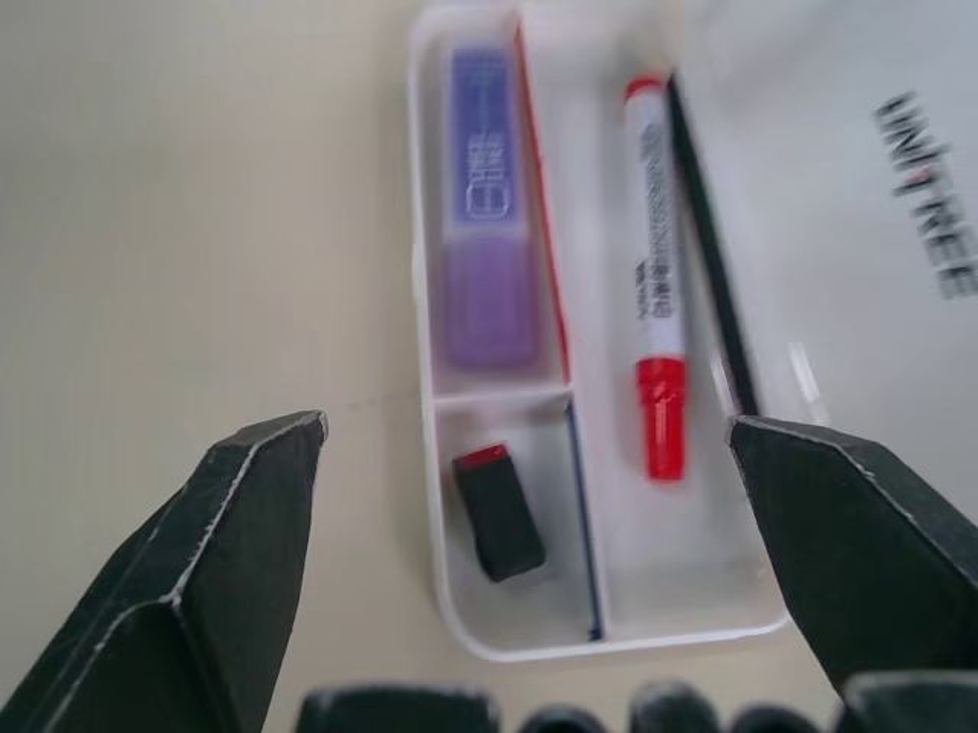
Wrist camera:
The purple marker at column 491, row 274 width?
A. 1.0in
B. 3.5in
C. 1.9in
A. 1.0in
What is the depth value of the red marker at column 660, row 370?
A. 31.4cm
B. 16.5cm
B. 16.5cm
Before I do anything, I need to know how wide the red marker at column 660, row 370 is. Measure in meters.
0.013m
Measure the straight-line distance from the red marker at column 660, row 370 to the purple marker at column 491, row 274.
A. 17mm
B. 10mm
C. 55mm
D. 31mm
C. 55mm
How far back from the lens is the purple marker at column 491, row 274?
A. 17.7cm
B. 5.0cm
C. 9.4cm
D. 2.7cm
A. 17.7cm
